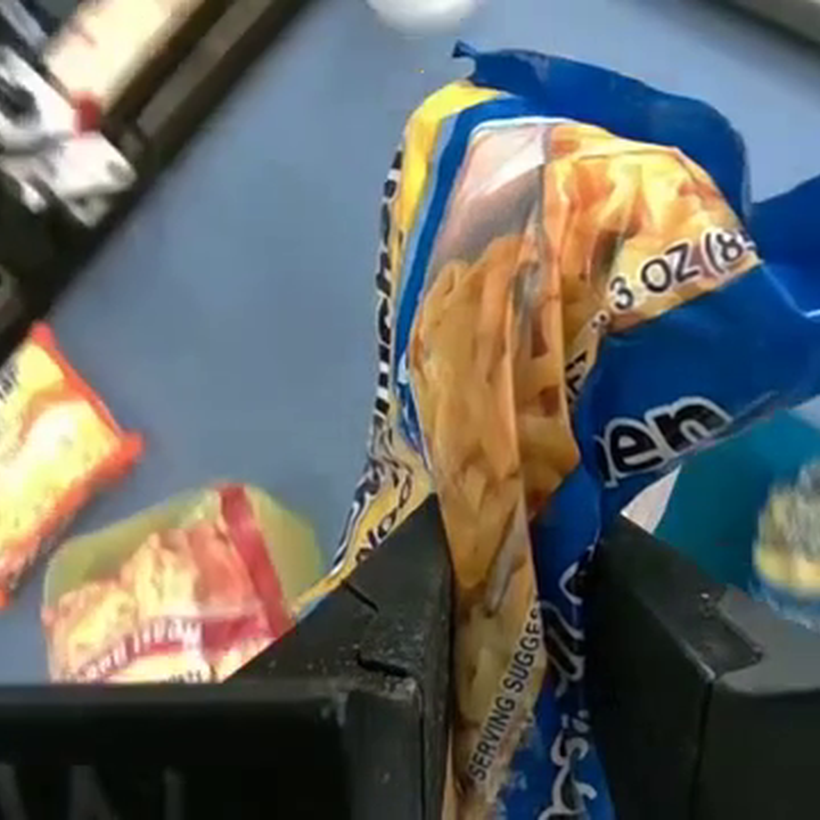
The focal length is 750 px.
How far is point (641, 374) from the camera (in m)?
0.083
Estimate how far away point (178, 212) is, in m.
0.491
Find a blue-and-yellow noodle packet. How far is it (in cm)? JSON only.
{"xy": [625, 308], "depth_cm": 8.1}
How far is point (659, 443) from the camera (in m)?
0.085
